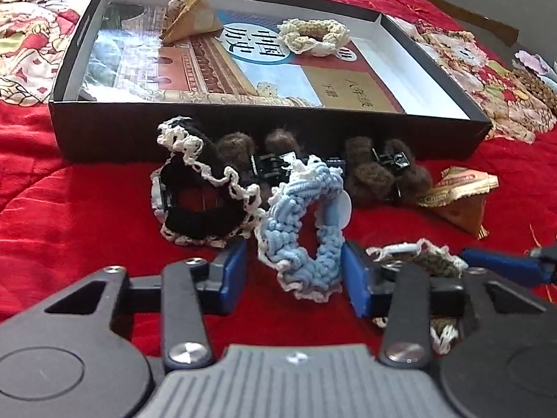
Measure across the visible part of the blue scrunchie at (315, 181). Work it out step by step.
True size: about 6.0 cm
Edge pixels: (299, 161), (299, 297)
Size in pixels = 297 - 161 = 136 px
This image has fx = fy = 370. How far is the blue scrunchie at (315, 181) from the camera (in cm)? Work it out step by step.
Depth = focal length * true size / size in pixels = 370 * 6.0 / 136 = 16.3 cm
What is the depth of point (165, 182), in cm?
17.4
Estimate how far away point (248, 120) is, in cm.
20.0
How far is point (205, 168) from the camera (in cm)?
15.0
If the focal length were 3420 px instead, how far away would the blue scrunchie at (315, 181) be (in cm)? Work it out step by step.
Depth = focal length * true size / size in pixels = 3420 * 6.0 / 136 = 150.9 cm
